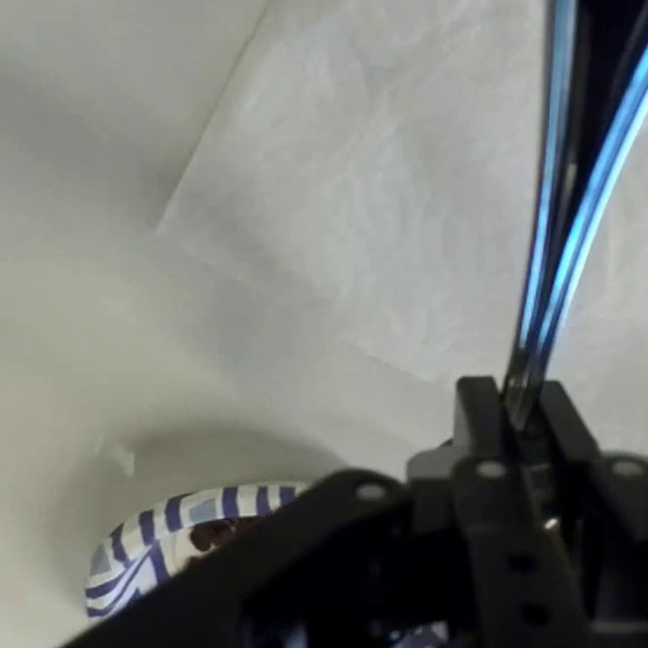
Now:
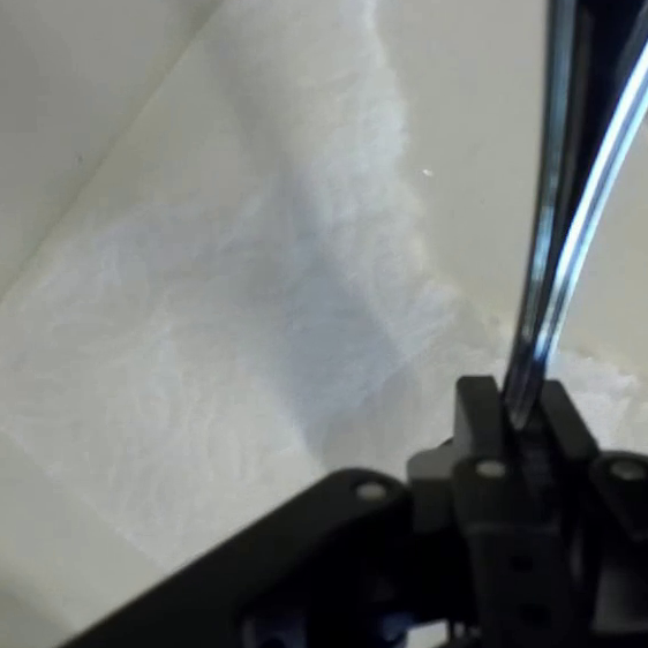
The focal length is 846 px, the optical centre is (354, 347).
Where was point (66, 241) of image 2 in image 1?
[266, 55]
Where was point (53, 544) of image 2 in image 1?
[293, 370]
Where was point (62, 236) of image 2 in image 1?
[261, 51]
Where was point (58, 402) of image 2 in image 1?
[280, 232]
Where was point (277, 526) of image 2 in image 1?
on the gripper
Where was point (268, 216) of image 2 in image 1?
out of view
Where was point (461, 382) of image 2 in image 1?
on the gripper
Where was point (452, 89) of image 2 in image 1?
out of view
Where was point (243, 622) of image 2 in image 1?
on the gripper
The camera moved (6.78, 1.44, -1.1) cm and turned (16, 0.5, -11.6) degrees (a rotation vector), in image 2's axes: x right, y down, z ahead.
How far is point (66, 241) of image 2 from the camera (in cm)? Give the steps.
Same point in image 1: (266, 55)
Lens distortion: small
Without the rotation = (266, 55) rotated by (-16, -0.5, 11.6) degrees = (298, 289)
Disparity in x = 298 - 66 = 232 px
Pixels from centre = 298 - 354 = -56 px
Depth = (focal length * move right - pixels from centre * move ahead) / disparity = (846 * 6.78 - (-56) * (-1.1)) / 232 = (5735.88 - 61.6) / 232 = 5674.28 / 232 = 24.5 cm
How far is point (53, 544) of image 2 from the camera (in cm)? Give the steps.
Same point in image 1: (293, 370)
Lens distortion: small
Without the rotation = (293, 370) rotated by (-16, -0.5, 11.6) degrees = (254, 599)
Disparity in x = 254 - 53 = 201 px
Pixels from centre = 254 - 354 = -100 px
Depth = (focal length * move right - pixels from centre * move ahead) / disparity = (846 * 6.78 - (-100) * (-1.1)) / 201 = (5735.88 - 110) / 201 = 5625.88 / 201 = 28.0 cm
